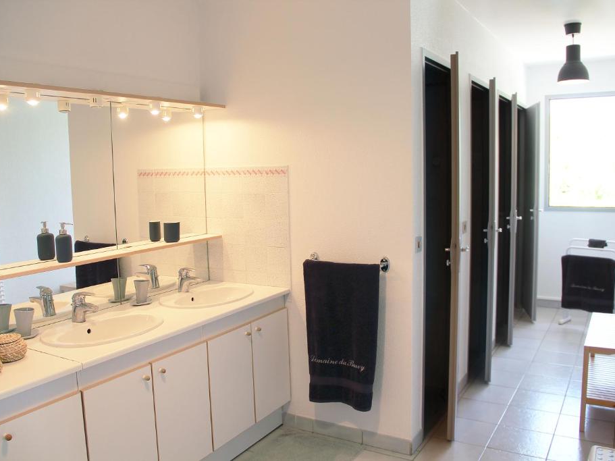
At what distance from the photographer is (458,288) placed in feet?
9.56

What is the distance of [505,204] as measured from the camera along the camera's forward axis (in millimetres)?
4637

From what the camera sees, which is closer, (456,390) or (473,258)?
(456,390)

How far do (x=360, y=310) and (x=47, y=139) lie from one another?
5.59ft

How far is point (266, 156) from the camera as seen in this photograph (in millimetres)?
3161

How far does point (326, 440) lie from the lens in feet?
10.1

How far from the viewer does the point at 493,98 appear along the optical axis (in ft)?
12.0

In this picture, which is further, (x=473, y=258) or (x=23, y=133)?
(x=473, y=258)

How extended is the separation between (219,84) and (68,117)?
3.27 feet

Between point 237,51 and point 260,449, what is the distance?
224cm

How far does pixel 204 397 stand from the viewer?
258 cm

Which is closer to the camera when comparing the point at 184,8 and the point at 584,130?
the point at 184,8

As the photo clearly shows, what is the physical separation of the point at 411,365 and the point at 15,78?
229 centimetres

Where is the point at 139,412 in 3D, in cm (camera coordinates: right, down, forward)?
(-69, 74, 225)

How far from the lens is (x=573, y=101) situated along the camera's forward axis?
583cm

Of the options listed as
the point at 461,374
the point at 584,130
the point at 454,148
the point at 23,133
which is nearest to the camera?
the point at 23,133

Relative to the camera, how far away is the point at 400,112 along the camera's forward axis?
8.98 ft

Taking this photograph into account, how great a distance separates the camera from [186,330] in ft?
8.11

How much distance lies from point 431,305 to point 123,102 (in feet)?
7.26

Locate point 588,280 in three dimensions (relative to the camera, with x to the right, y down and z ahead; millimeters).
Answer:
(2422, 431, 4838)

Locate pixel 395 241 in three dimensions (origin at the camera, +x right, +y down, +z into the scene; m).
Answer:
(0.45, 0.05, 2.82)

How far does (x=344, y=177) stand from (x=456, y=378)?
4.04ft

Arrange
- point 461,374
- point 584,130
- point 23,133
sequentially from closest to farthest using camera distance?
point 23,133 < point 461,374 < point 584,130
